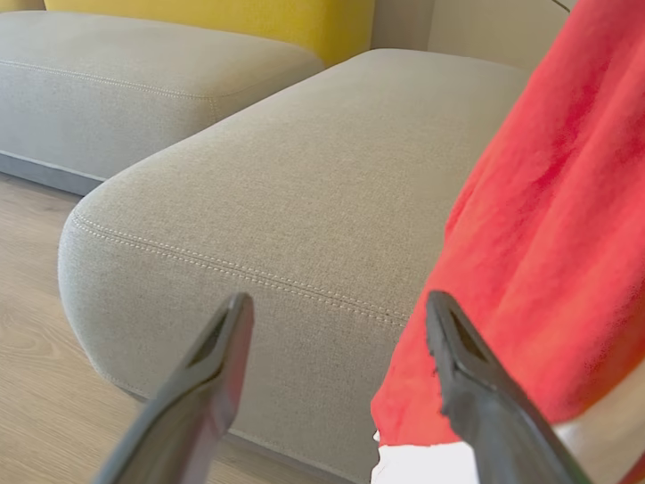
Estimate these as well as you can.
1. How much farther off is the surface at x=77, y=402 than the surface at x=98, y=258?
In this image, the surface at x=77, y=402 is behind the surface at x=98, y=258 by roughly 21.0 cm.
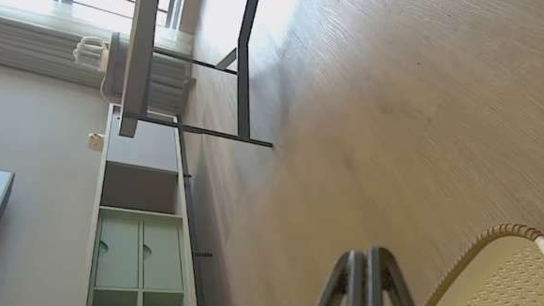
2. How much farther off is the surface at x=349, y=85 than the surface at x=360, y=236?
In this image, the surface at x=349, y=85 is behind the surface at x=360, y=236 by roughly 16.2 cm.
